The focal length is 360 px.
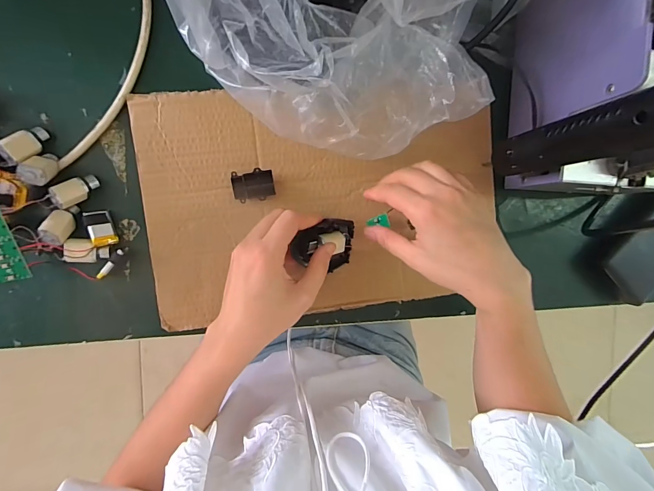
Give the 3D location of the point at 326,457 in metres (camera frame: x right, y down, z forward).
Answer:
(0.000, 0.167, 0.285)

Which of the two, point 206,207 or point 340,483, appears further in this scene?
point 206,207

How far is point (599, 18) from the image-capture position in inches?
10.89

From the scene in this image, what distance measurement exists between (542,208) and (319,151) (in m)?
0.25

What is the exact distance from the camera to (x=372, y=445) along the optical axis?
12.20 inches

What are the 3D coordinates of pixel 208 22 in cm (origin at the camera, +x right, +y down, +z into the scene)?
(-9.4, -17.6, 28.6)

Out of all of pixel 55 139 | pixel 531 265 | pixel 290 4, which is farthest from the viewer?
pixel 531 265

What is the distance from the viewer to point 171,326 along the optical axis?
0.34 metres

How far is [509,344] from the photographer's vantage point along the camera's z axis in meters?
0.29

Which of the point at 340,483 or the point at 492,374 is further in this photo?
the point at 492,374

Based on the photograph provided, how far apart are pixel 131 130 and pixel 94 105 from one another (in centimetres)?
4.2

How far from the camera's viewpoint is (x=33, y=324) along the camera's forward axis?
0.33m

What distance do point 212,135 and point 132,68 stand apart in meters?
0.09

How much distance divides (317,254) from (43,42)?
0.30m

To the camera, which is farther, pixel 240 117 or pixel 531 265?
pixel 531 265

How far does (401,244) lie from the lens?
308 mm

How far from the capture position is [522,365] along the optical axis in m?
0.31

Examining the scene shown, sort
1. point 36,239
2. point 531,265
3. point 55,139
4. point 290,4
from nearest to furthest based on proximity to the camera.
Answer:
point 290,4 < point 36,239 < point 55,139 < point 531,265

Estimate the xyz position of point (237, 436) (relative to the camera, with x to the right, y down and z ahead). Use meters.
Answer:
(-0.082, 0.174, 0.331)

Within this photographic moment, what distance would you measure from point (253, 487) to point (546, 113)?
1.272 feet

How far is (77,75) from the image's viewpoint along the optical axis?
0.32m

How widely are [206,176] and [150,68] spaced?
10.9 cm

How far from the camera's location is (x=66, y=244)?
12.36 inches
